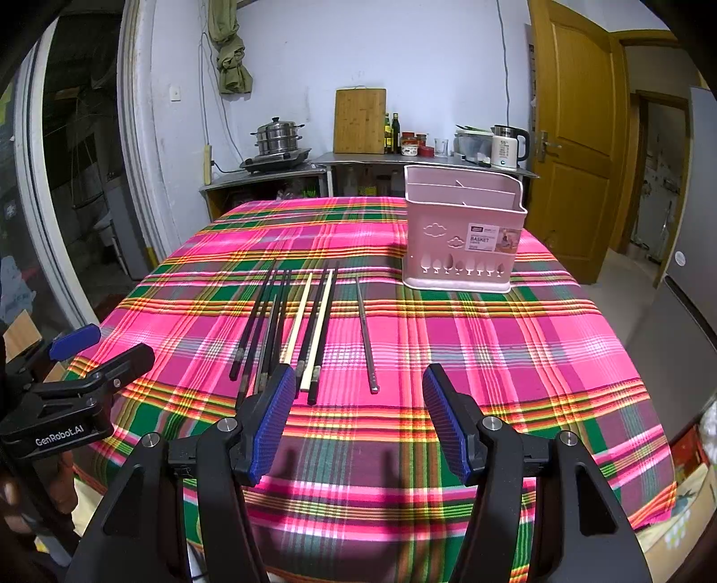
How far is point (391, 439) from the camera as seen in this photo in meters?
0.183

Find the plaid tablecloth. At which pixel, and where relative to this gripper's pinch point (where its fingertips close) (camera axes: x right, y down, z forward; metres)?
(516, 354), offset (0.157, 0.017, 0.110)

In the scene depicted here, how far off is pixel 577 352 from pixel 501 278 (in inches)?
5.39

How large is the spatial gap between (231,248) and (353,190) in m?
1.271

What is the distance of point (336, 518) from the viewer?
0.136 meters

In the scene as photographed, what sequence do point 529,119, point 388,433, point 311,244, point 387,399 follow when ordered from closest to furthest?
point 388,433, point 387,399, point 311,244, point 529,119

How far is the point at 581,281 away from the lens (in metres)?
1.529

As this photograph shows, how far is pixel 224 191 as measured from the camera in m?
1.437

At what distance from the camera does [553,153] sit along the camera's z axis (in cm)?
107.8

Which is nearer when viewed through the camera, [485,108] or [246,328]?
[246,328]

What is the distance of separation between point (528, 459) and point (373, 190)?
1693 millimetres

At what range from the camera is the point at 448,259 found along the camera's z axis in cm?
31.4

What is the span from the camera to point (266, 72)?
126.7 cm

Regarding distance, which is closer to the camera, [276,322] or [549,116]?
[276,322]

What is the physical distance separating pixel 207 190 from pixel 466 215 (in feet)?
4.963

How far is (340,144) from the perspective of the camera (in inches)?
59.92

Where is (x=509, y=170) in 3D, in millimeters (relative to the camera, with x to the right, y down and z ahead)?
(758, -652, 1106)

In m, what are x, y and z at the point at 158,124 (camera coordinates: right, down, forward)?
(-0.951, -0.845, 0.853)
